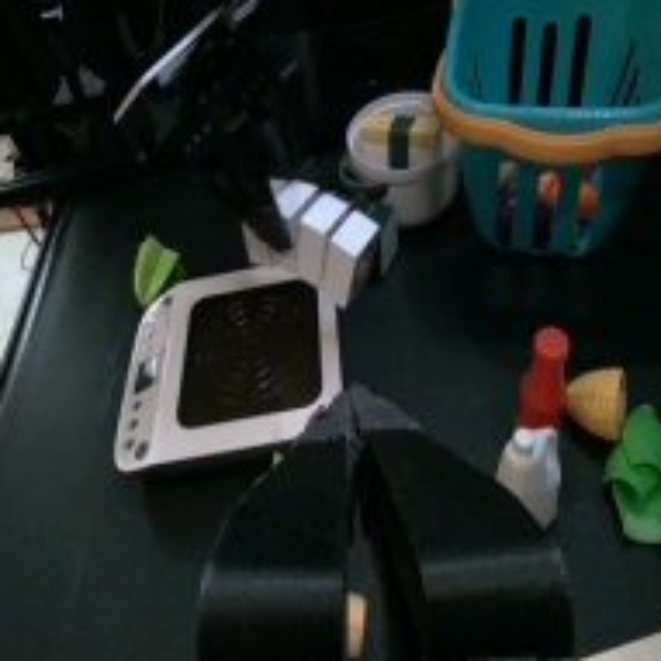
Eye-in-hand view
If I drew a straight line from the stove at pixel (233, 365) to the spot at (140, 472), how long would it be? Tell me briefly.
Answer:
Straight line: 8.6 centimeters.
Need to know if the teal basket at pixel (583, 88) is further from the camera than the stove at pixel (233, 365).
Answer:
Yes.
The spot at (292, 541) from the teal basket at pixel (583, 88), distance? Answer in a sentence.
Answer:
That's roughly 58.9 centimeters.
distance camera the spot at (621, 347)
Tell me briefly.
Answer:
40.8 centimeters, roughly.
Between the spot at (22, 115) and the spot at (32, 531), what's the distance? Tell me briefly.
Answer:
Somewhere around 45.5 centimeters.
